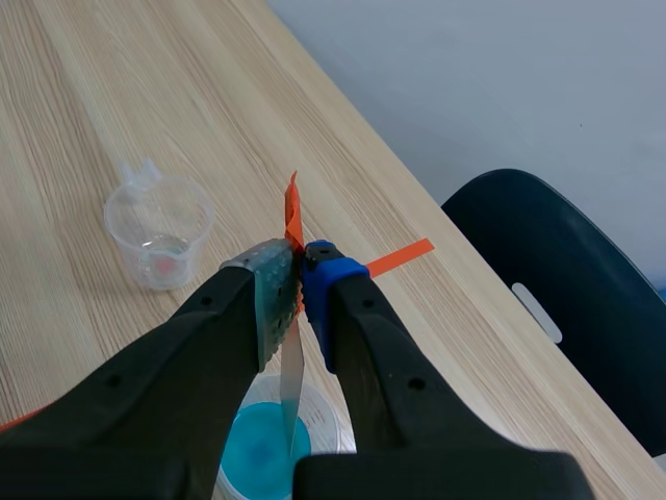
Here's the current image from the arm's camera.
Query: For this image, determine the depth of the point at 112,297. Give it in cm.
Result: 40.2 centimetres
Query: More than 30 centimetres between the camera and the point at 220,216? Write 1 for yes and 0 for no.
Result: 1
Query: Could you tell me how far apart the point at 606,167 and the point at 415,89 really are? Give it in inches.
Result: 24.8 inches
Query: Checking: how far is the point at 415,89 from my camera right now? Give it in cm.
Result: 98.3 centimetres
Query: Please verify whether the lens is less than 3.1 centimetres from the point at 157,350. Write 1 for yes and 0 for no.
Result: 0
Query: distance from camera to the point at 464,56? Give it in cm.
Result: 91.5 centimetres
